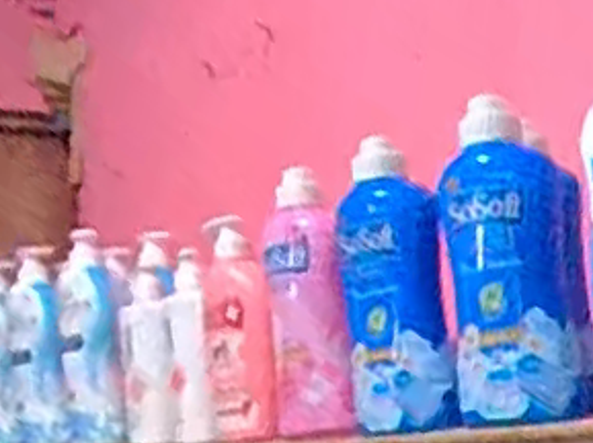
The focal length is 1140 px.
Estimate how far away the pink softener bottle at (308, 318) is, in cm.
100.2
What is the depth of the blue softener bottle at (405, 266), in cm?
90.4
